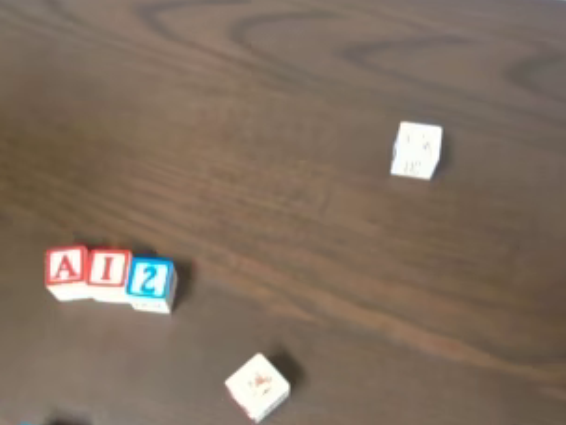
estimated depth of the spot at pixel (x=296, y=420) (centimeters) = 40.3
estimated depth of the spot at pixel (x=123, y=28) (centimeters) = 57.1
estimated depth of the spot at pixel (x=8, y=116) (centimeters) = 52.2
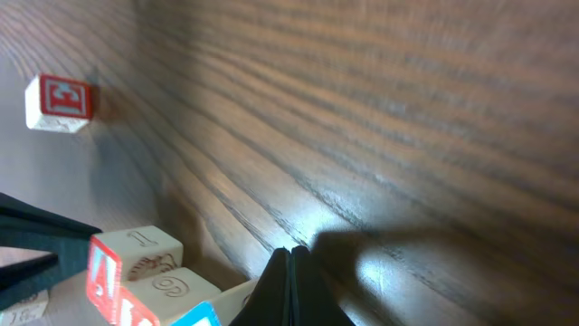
estimated depth of the spot at pixel (x=505, y=177) (centimeters) = 7.0
estimated depth of the spot at pixel (x=248, y=171) (centimeters) = 11.9
estimated depth of the spot at pixel (x=147, y=265) (centimeters) = 12.9
